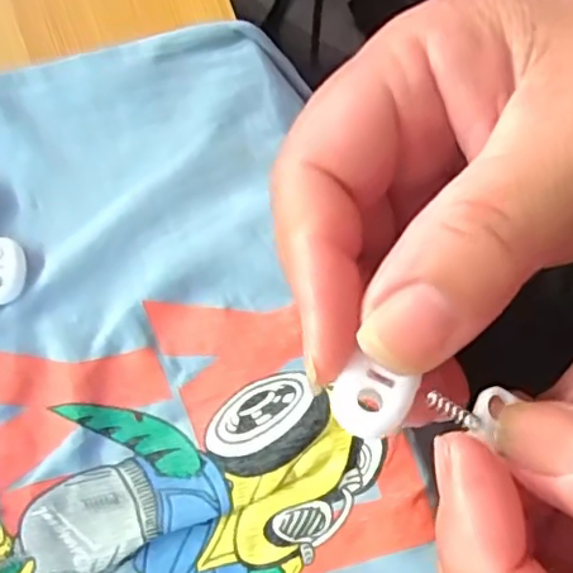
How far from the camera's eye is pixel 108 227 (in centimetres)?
24.8

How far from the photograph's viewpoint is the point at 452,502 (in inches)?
4.63

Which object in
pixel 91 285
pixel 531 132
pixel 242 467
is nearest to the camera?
pixel 531 132

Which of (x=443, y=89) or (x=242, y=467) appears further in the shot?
(x=242, y=467)

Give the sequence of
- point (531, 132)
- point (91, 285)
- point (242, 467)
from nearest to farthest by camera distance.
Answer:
point (531, 132) → point (242, 467) → point (91, 285)

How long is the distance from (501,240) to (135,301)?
0.143m

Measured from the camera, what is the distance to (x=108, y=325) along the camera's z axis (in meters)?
0.238

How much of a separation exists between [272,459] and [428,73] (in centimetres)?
12.4

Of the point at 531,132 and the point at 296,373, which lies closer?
the point at 531,132

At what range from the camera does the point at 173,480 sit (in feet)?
0.727

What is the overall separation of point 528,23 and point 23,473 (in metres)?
0.189

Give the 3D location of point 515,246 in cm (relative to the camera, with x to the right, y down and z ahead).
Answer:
(4.0, -0.7, 12.6)

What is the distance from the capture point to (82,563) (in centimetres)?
21.5

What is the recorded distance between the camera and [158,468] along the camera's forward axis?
0.224 m

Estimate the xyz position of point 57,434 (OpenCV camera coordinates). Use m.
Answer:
(-0.073, 0.048, 0.230)

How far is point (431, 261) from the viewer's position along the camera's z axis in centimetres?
13.0

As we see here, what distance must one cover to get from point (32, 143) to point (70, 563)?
14.4 centimetres

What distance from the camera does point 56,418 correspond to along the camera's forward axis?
232mm

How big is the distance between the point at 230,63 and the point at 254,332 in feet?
0.320

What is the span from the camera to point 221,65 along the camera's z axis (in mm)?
264

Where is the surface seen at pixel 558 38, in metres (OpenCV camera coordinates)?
(0.051, -0.046, 0.140)

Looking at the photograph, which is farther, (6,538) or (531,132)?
(6,538)
